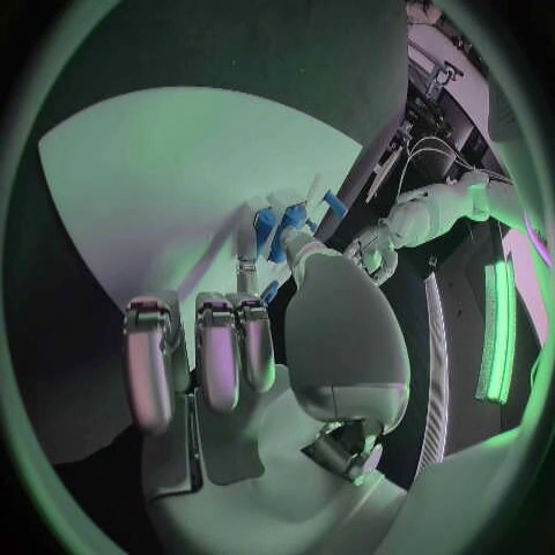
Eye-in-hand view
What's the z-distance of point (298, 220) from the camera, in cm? The camera is 14.6 centimetres from point (298, 220).
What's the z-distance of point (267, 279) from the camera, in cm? The camera is 31.6 centimetres from point (267, 279).
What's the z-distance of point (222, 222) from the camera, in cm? The camera is 11.7 centimetres from point (222, 222).
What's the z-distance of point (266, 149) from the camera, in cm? The camera is 10.1 centimetres from point (266, 149).
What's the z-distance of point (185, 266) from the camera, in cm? The camera is 11.3 centimetres from point (185, 266).
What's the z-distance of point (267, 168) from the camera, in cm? The camera is 11.5 centimetres from point (267, 168).
